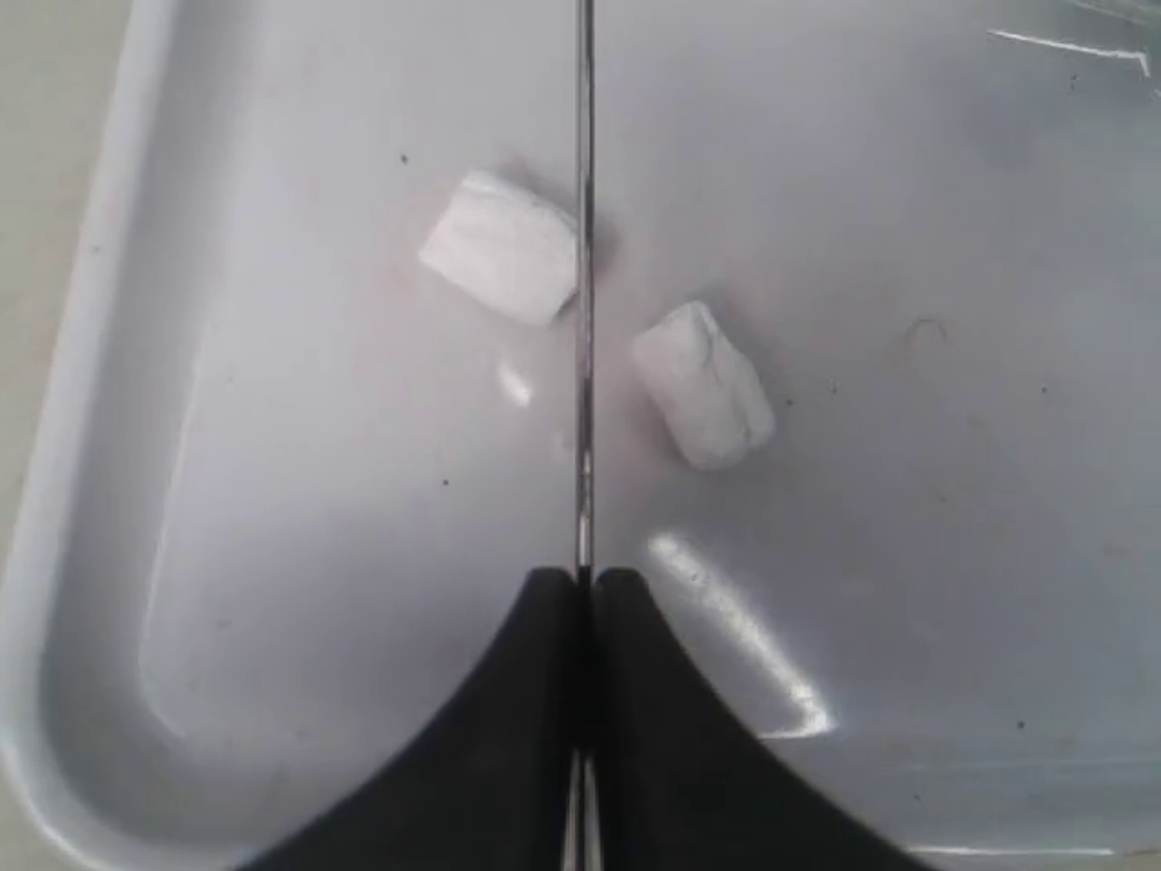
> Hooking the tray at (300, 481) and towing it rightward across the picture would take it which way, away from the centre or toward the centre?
toward the centre
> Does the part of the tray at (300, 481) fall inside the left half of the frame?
yes
